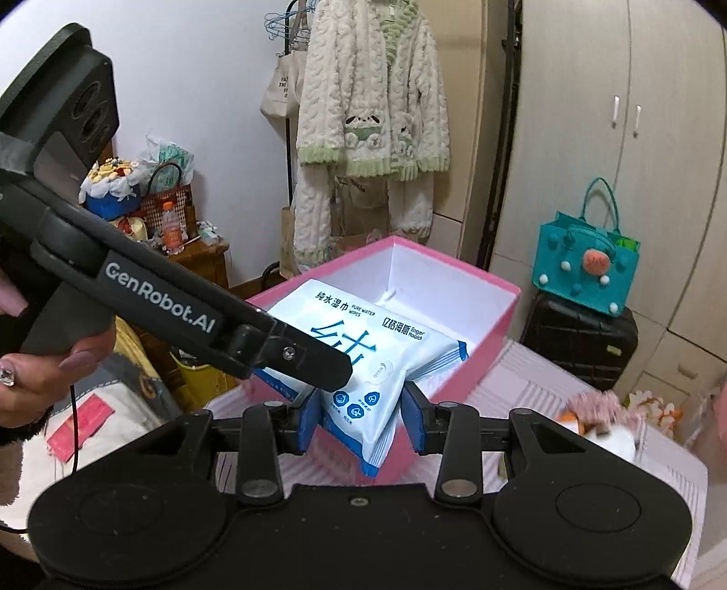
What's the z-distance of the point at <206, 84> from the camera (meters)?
1.024 meters
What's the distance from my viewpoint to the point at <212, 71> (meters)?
1.007 meters
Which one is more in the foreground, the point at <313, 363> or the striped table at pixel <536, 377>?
The point at <313, 363>
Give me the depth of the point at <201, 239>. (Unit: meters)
1.080 meters
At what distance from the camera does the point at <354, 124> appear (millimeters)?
869 millimeters
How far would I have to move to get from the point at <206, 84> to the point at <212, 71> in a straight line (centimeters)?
6.1 centimeters
